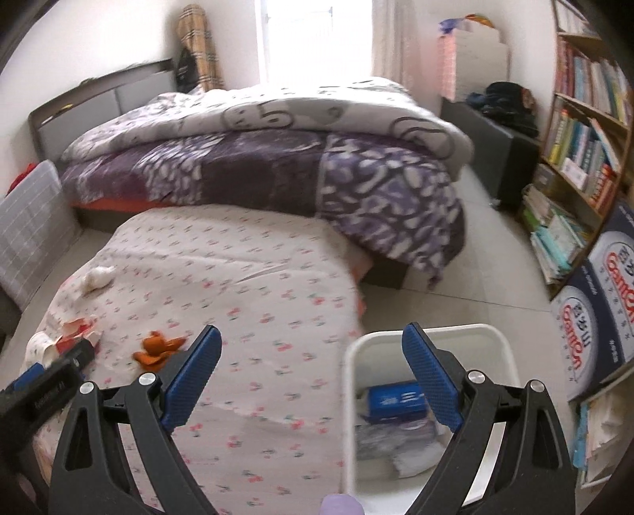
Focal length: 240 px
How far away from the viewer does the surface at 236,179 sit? About 0.459 m.
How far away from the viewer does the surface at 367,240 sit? About 0.437 m.
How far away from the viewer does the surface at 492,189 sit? About 0.897 m.
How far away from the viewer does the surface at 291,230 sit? About 0.400 m.
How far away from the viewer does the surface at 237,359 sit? About 0.248 m.
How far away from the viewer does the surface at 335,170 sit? About 0.408 m.
